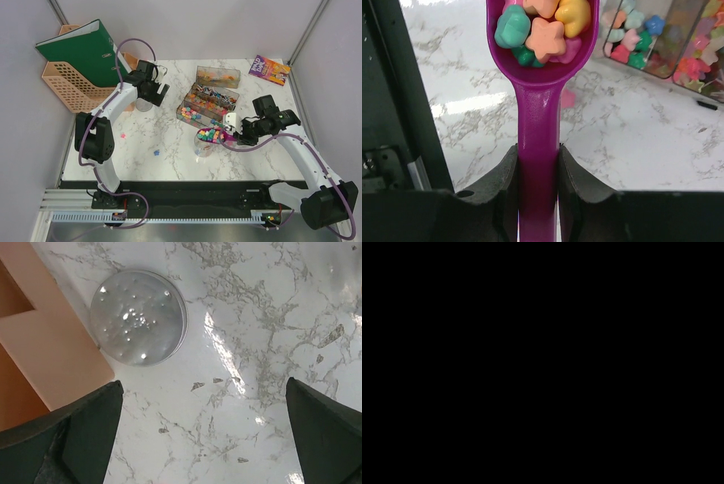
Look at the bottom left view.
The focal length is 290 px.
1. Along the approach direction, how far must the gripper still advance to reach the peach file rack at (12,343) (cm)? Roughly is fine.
around 4cm
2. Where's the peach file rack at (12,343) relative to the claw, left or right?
left
